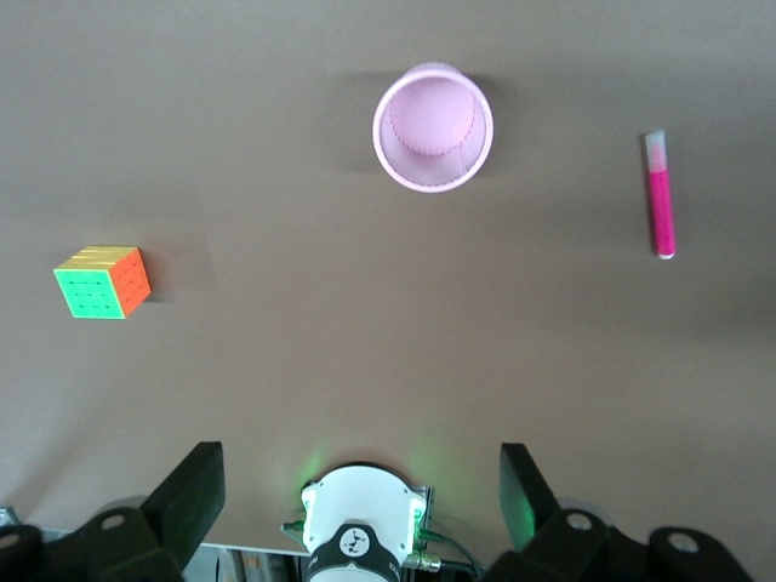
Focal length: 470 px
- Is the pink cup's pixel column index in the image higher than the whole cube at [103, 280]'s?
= yes
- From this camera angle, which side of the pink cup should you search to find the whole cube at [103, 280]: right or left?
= left
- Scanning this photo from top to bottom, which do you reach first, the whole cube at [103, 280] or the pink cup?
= the pink cup
